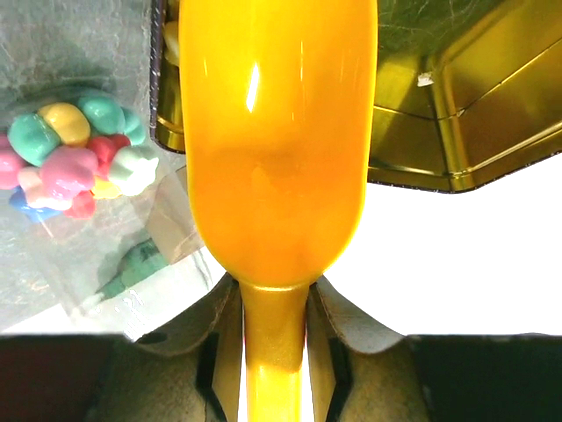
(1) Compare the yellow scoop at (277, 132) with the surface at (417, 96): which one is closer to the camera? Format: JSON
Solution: {"result": "yellow scoop at (277, 132)"}
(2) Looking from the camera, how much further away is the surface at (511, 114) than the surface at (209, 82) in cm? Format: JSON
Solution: {"result_cm": 8.1}
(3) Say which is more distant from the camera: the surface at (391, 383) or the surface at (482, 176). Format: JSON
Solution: {"result": "surface at (482, 176)"}
